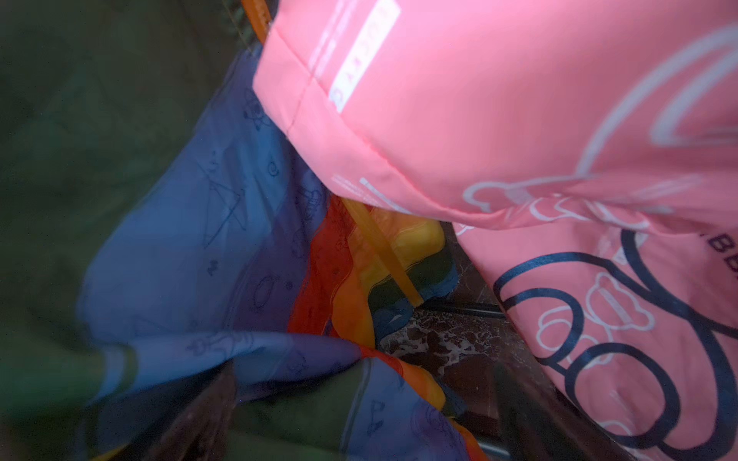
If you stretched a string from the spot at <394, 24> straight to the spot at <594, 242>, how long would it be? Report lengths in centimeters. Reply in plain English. Measured in 3D, the distance from the spot at <394, 24> to the spot at <594, 242> is 17 cm.
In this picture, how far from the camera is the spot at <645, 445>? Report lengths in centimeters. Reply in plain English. The spot at <645, 445> has a depth from the camera of 14 cm.
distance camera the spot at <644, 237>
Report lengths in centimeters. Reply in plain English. From the viewpoint of this photo, the spot at <644, 237> is 13 cm away.
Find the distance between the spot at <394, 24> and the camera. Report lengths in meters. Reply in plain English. The camera is separated from the spot at <394, 24> by 0.06 m.
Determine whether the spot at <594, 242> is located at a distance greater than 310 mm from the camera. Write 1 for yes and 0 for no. 0
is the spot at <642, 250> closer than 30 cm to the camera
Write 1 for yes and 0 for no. 1
